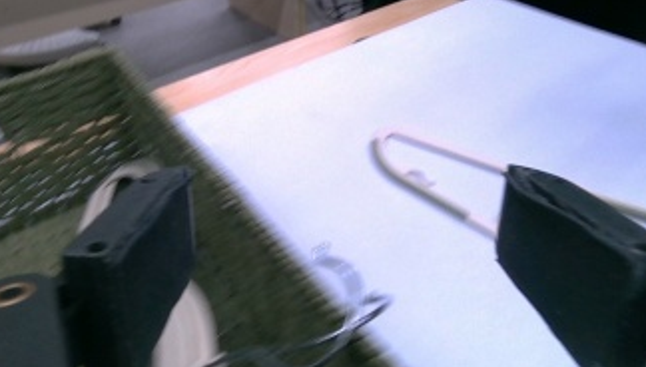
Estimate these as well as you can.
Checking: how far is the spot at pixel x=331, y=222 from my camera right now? 350 mm.
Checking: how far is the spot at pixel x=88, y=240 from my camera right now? 67 mm.
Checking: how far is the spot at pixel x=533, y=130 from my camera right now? 445 mm.
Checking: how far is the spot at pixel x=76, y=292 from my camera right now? 64 mm.
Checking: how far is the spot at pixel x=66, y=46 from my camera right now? 1599 mm.
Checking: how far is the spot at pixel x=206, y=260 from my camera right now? 304 mm.
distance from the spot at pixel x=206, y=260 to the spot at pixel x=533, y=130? 344 mm.
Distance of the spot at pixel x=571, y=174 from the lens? 398 mm.
